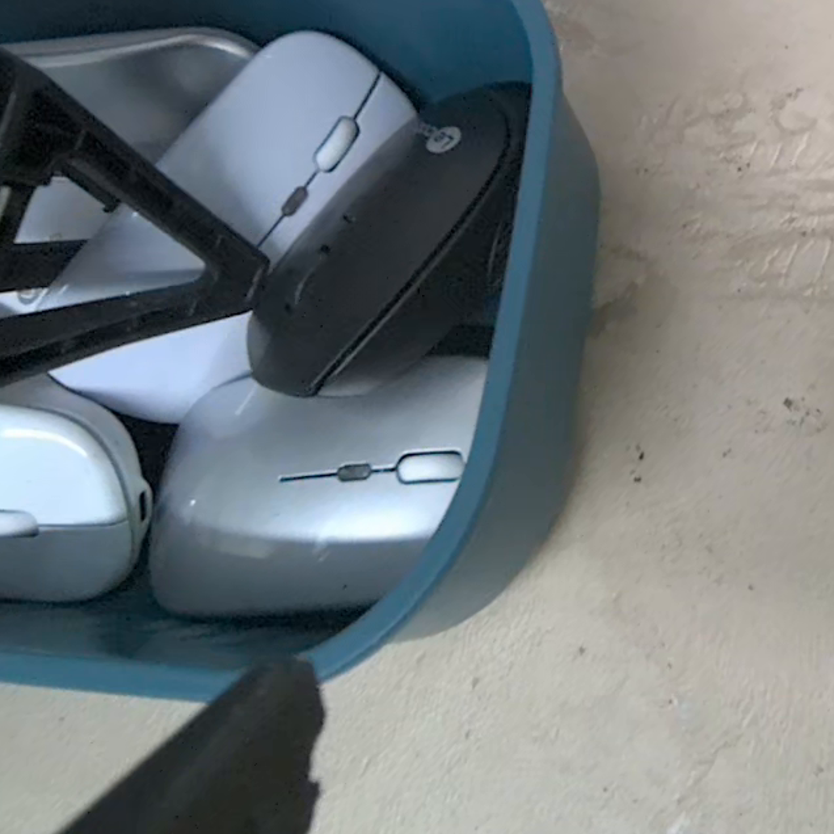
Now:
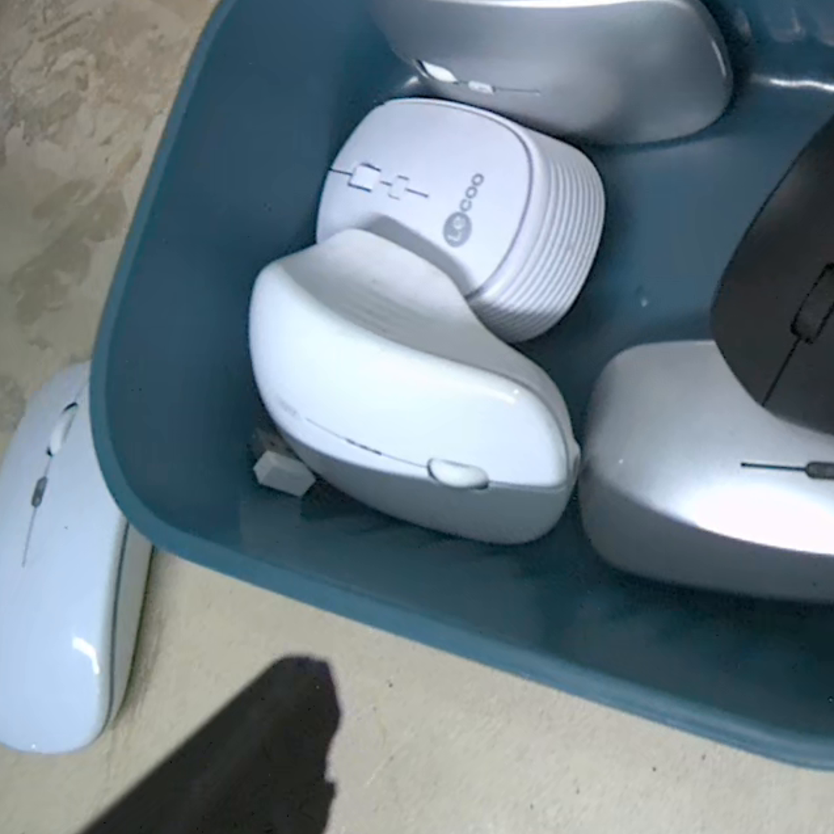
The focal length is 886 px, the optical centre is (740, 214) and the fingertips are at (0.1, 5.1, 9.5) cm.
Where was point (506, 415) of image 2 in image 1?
[58, 455]
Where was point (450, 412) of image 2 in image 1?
out of view
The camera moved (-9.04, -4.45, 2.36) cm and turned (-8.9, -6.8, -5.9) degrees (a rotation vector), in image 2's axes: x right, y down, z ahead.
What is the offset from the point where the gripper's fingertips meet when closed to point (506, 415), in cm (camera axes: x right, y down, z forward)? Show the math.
In image 1: (58, 455)
Lens distortion: small
Without the rotation = (58, 455) rotated by (8.9, 6.8, 5.9) degrees = (213, 241)
Parallax in x = 213 - 506 = -293 px
Pixels from centre = 213 - 740 = -527 px
Depth = (focal length * move right - pixels from centre * move ahead) / parallax = (886 * (-9.04) - (-527) * 2.36) / (-293) = (-8009.44 - (-1243.72)) / (-293) = -6765.72 / (-293) = 23.1 cm
Right of the camera ~ -6.1 cm
Down from the camera ~ 4.9 cm
Offset = (right, down, depth) - fingertips = (-6.1, 4.9, 23.1) - (0.1, 5.1, 9.5) = (-6.2, -0.2, 13.6) cm
Between the fingers? no
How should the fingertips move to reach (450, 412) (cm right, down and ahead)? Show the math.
In image 1: out of view, so can't triangulate
Depth ~ 22.4 cm
Right of the camera ~ -7.3 cm
Down from the camera ~ 4.7 cm
Offset = (right, down, depth) - fingertips = (-7.3, 4.7, 22.4) - (0.1, 5.1, 9.5) = (-7.4, -0.4, 12.9) cm
Between the fingers? no
